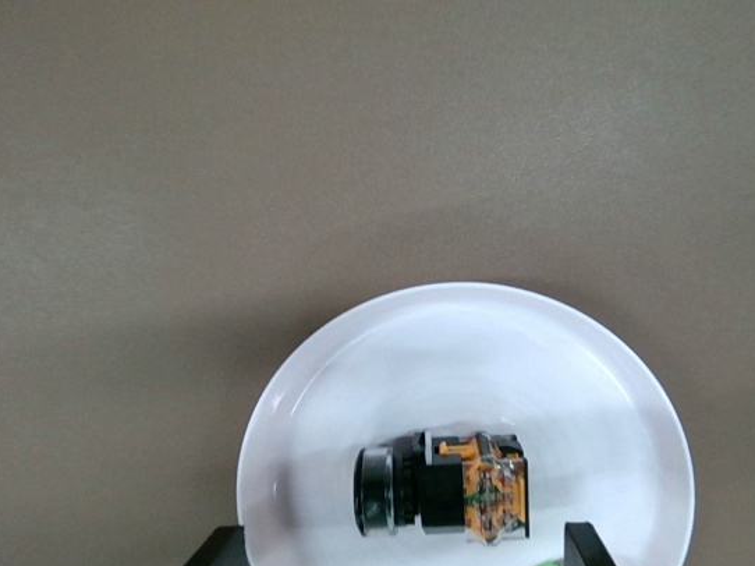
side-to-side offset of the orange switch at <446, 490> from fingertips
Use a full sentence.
Relative to the jaws, the side-to-side position of the orange switch at <446, 490> is 1.4 cm to the right.
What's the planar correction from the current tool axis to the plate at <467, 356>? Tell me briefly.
Go 2.2 cm to the right and 4.5 cm up.
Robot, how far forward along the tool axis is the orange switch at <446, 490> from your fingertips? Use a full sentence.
Along where the gripper points, the separation between its tips and the orange switch at <446, 490> is 4.3 cm.
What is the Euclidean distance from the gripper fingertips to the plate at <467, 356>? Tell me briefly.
The plate at <467, 356> sits 8.1 cm from the gripper's fingertips.
